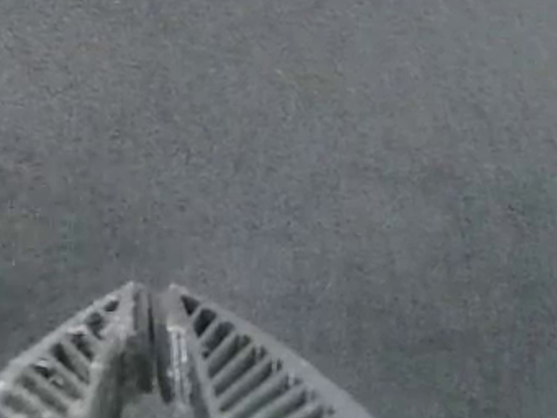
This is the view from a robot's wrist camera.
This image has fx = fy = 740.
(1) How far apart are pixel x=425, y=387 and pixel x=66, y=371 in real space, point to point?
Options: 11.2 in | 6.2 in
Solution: 6.2 in
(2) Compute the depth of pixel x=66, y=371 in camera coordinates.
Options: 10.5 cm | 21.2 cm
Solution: 10.5 cm
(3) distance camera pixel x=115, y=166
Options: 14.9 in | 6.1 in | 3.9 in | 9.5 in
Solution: 9.5 in
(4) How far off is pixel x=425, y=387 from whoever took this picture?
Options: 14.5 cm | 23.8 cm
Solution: 23.8 cm
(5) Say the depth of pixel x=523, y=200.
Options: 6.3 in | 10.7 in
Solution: 10.7 in
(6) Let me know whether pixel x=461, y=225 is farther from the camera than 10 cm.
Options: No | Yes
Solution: Yes
